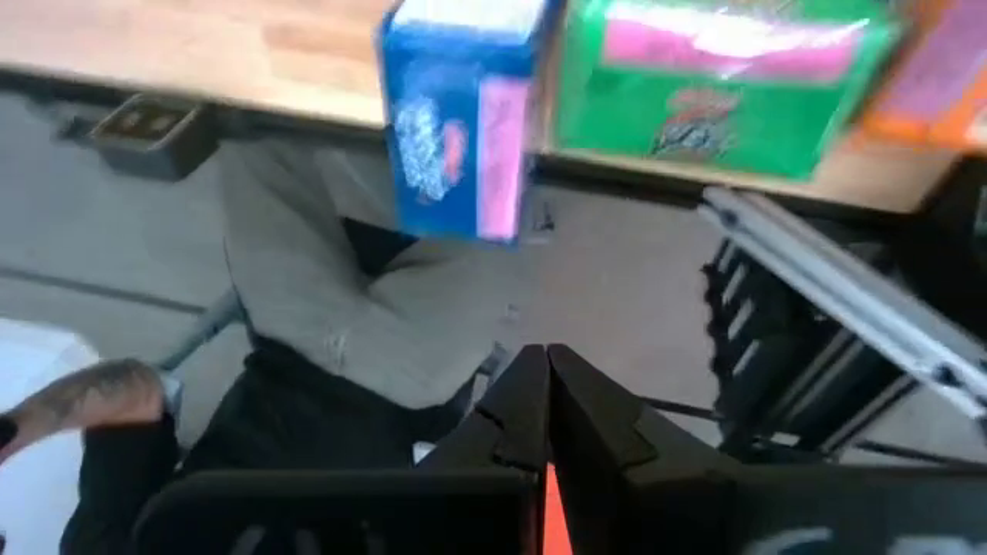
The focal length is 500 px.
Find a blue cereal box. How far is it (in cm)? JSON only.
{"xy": [460, 45], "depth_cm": 13.2}
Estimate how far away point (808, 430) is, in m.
0.41
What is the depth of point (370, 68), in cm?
27.3
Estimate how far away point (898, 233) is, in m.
0.27
